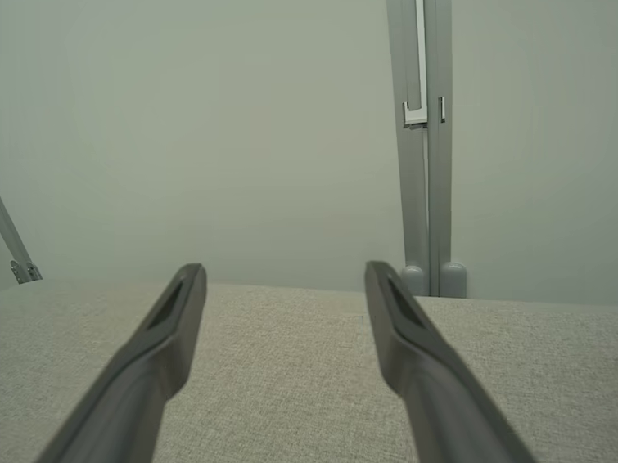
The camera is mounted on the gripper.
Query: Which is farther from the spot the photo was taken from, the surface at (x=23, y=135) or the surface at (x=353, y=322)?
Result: The surface at (x=23, y=135)
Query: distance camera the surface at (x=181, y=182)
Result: 26.4 inches
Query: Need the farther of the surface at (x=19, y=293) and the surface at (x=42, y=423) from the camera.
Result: The surface at (x=19, y=293)
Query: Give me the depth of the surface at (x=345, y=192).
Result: 24.0 inches
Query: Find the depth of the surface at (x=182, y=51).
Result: 22.8 inches
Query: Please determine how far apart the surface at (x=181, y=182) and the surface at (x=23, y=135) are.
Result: 13.6 inches
